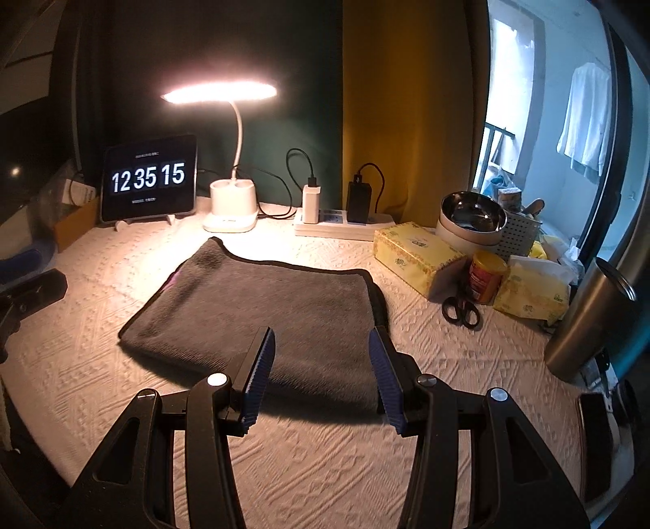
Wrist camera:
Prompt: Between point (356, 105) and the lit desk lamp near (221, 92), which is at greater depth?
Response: Point (356, 105).

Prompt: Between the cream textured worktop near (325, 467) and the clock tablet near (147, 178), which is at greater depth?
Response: The clock tablet.

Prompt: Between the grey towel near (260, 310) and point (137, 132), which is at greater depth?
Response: Point (137, 132).

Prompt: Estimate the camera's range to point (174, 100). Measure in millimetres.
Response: 242 mm.

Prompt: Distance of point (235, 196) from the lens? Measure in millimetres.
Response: 447 mm.

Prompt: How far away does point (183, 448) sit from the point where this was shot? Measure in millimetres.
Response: 146 mm.

